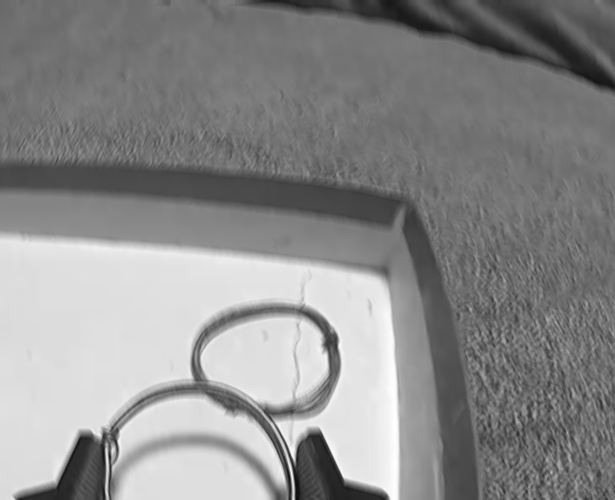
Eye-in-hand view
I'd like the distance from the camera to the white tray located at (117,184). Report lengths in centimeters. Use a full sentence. Along the camera's viewing axis, the white tray located at (117,184) is 19.4 cm out.
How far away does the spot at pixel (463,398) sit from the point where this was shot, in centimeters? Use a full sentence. Along the camera's viewing axis, the spot at pixel (463,398) is 12.0 cm out.
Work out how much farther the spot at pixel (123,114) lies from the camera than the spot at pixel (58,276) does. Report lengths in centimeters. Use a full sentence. The camera's distance to the spot at pixel (123,114) is greater than its distance to the spot at pixel (58,276) by 12.7 cm.
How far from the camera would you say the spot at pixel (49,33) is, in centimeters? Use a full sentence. The camera is separated from the spot at pixel (49,33) by 46.6 cm.
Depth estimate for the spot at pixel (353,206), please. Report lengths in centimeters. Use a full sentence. From where the picture was taken, the spot at pixel (353,206) is about 19.4 cm away.
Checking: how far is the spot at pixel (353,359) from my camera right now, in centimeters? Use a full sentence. Judging by eye, the spot at pixel (353,359) is 16.9 cm from the camera.
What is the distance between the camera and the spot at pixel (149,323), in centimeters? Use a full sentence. The depth of the spot at pixel (149,323) is 17.1 cm.
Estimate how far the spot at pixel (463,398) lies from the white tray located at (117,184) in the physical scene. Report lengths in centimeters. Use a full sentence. Going straight from the white tray located at (117,184) to the spot at pixel (463,398) covers 14.8 cm.
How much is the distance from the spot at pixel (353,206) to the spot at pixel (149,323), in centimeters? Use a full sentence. The direct distance between the spot at pixel (353,206) and the spot at pixel (149,323) works out to 8.5 cm.
